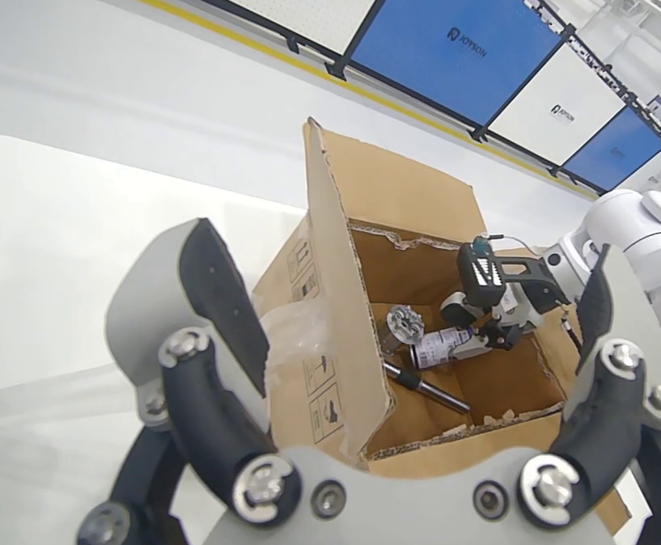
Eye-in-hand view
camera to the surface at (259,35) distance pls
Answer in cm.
Around 218.1cm.
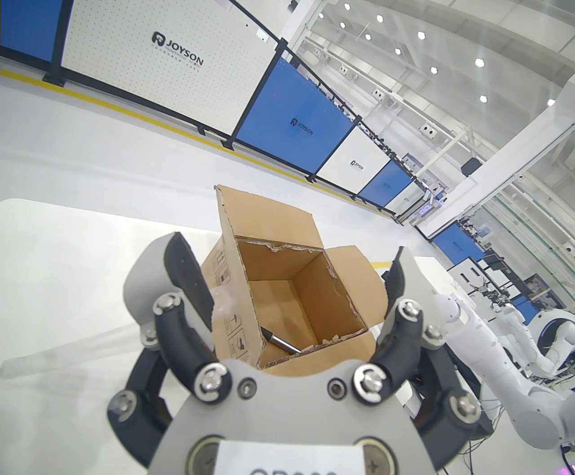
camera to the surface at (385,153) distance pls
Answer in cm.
Around 348.2cm.
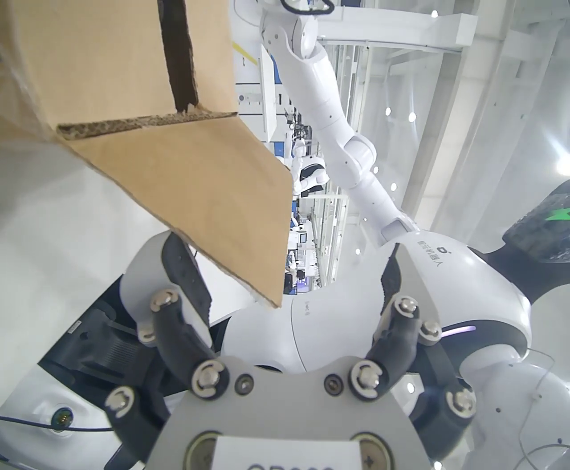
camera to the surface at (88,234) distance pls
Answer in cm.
Around 24.8cm.
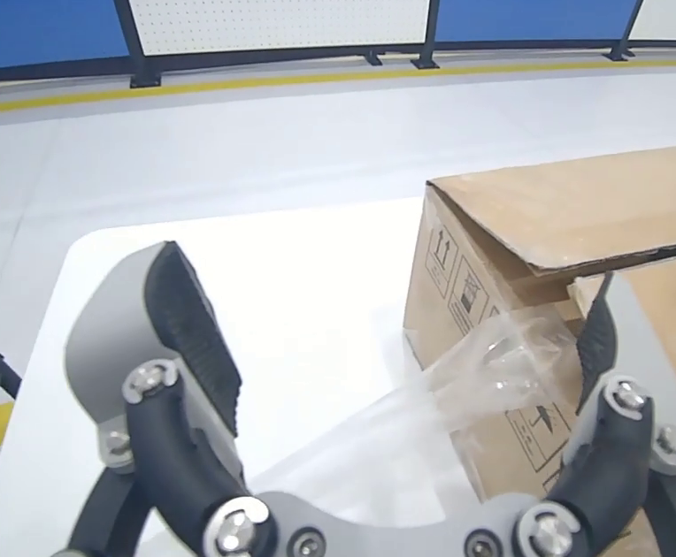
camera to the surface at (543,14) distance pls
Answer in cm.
Around 220.9cm.
